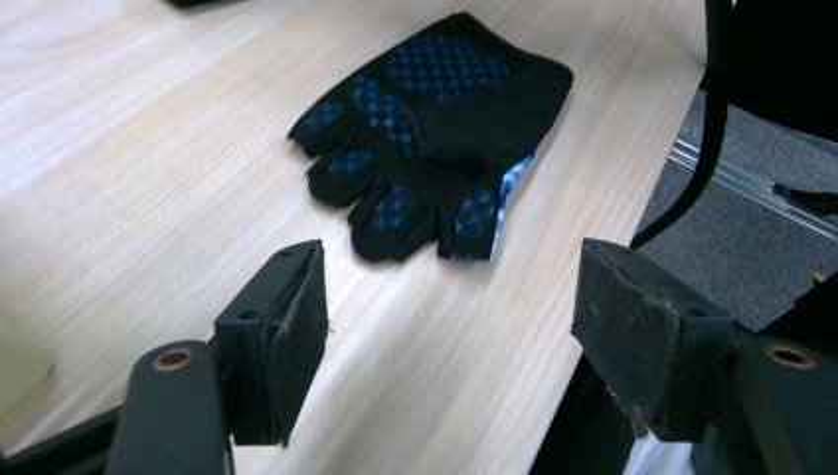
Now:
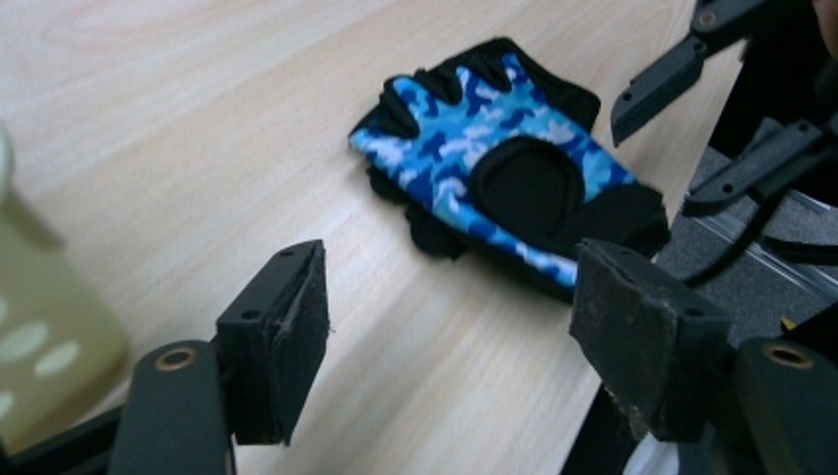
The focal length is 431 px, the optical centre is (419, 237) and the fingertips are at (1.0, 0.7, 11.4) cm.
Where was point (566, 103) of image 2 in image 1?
[531, 79]
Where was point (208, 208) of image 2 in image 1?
[142, 221]
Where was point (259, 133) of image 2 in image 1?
[197, 136]
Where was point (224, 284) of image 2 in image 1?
[159, 298]
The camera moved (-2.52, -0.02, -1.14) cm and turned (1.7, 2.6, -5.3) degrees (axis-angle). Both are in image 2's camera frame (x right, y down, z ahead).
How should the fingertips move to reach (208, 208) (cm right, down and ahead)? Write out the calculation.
Same point in image 1: (142, 221)
Lens distortion: small
With the camera's turn undone = (142, 221) rotated by (-1.7, -2.6, 5.3) degrees = (116, 206)
Shift in x = 116 - 208 = -92 px
Pixels from centre = 116 - 419 = -303 px
Depth = (focal length × move right - pixels from centre × move ahead) / shift = (431 × (-2.52) - (-303) × (-1.14)) / (-92) = (-1086.12 - 345.42) / (-92) = -1431.54 / (-92) = 15.6 cm
Right of the camera = (x - centre x) × depth / focal length = (208 - 419) × 15.6 / 431 = -7.6 cm
Down from the camera = (y - centre y) × depth / focal length = (208 - 237) × 15.6 / 431 = -1.0 cm
From the fingertips = (right, down, depth) - fingertips = (-7.6, -1.0, 15.6) - (1.0, 0.7, 11.4) = (-8.6, -1.7, 4.2) cm
Would closing now pinch that exact spot? no
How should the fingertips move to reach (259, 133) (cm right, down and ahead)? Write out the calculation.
Same point in image 1: (197, 136)
Lens distortion: small
With the camera's turn undone = (197, 136) rotated by (-1.7, -2.6, 5.3) degrees = (183, 126)
Shift in x = 183 - 259 = -76 px
Pixels from centre = 183 - 419 = -236 px
Depth = (focal length × move right - pixels from centre × move ahead) / shift = (431 × (-2.52) - (-236) × (-1.14)) / (-76) = (-1086.12 - 269.04) / (-76) = -1355.16 / (-76) = 17.8 cm
Right of the camera = (x - centre x) × depth / focal length = (259 - 419) × 17.8 / 431 = -6.6 cm
Down from the camera = (y - centre y) × depth / focal length = (133 - 237) × 17.8 / 431 = -4.3 cm
From the fingertips = (right, down, depth) - fingertips = (-6.6, -4.3, 17.8) - (1.0, 0.7, 11.4) = (-7.6, -5.0, 6.4) cm
Would closing now pinch that exact spot? no
